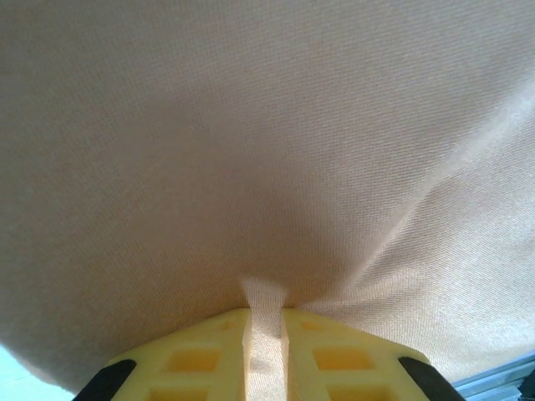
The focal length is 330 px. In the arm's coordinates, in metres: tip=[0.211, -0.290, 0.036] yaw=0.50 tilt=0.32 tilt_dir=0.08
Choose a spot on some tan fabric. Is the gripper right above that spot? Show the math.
Tan fabric: pixel (211, 158)
Where the gripper would land: (250, 284)
Offset right in the picture: about -0.008 m
Offset up in the picture: about 0.045 m
Picture right, in the arm's axes = (cos(yaw), sin(yaw)) = (cos(0.50), sin(0.50)) = (0.878, 0.479)
Picture up, in the arm's axes = (-sin(yaw), cos(yaw)) = (-0.479, 0.878)
Move = offset right * picture right + offset up * picture up = -0.008 * (0.878, 0.479) + 0.045 * (-0.479, 0.878) = (-0.029, 0.036) m
New position = tip + move = (0.211, -0.290) + (-0.029, 0.036) = (0.182, -0.254) m
Distance to move = sqrt((-0.029)^2 + 0.036^2) = 0.046 m
Lined up (within 0.02 m)? 0.046 >= 0.02, so no
